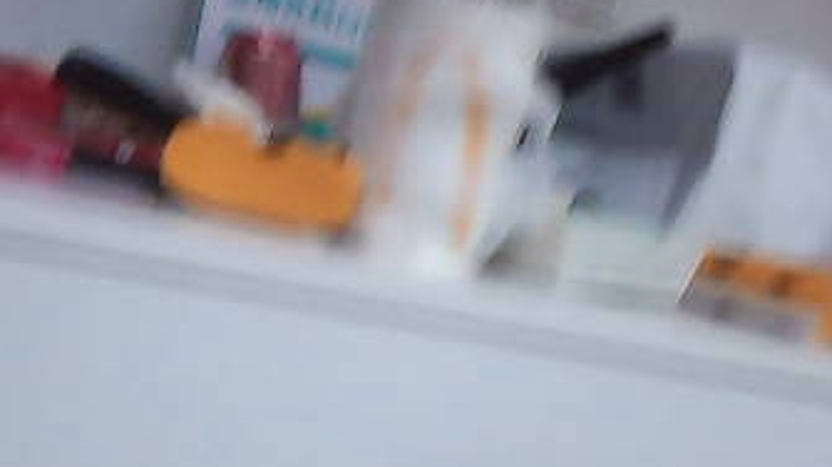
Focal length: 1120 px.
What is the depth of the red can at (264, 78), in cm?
85.6
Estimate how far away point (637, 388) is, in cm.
53.8
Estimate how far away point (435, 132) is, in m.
0.532
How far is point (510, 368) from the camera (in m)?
0.507
